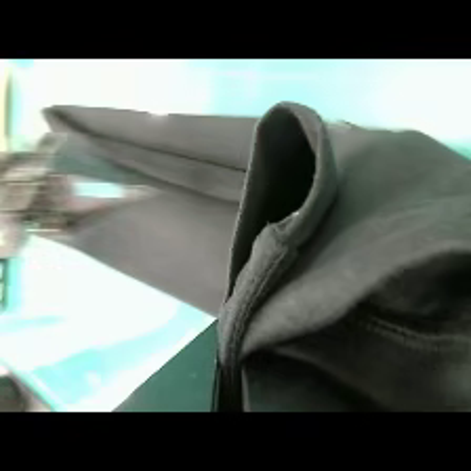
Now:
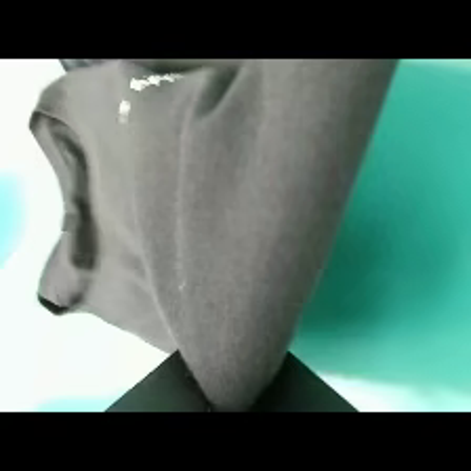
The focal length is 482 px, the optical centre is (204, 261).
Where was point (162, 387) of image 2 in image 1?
on the gripper
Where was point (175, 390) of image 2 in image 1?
on the gripper
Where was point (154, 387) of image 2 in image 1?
on the gripper
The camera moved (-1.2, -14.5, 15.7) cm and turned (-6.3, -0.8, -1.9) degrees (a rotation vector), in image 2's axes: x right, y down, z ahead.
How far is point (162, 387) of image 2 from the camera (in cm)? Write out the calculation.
In image 1: it moves with the camera, so can't triangulate
Depth by eye ≈ 11.5 cm
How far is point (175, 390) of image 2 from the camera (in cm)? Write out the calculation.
In image 1: it moves with the camera, so can't triangulate
Depth by eye ≈ 11.2 cm
